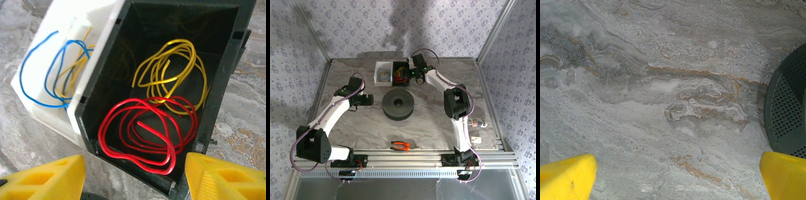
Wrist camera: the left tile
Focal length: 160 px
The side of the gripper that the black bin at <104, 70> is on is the left.
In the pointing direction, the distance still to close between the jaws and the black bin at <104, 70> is 93mm.
